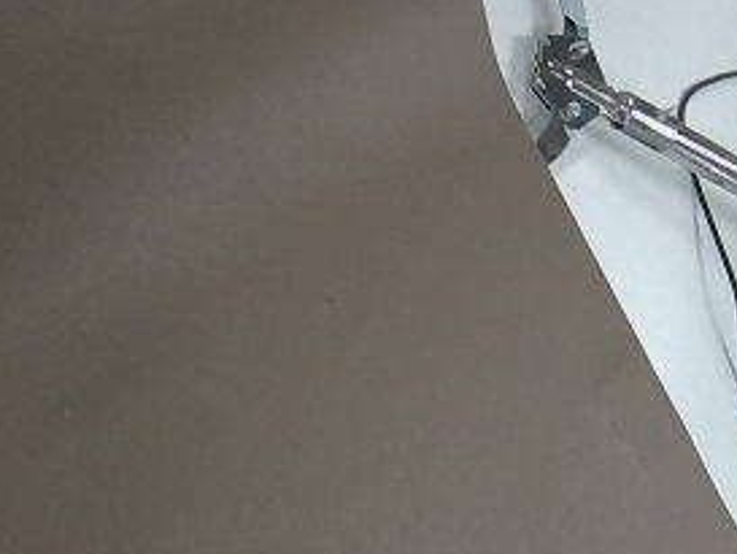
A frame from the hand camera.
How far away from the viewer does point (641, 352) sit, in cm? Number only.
45.3
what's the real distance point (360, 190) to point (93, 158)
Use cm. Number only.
8.8
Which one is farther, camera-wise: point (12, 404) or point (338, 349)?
point (338, 349)
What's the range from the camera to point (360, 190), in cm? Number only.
39.3
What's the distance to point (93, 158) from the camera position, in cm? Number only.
33.9
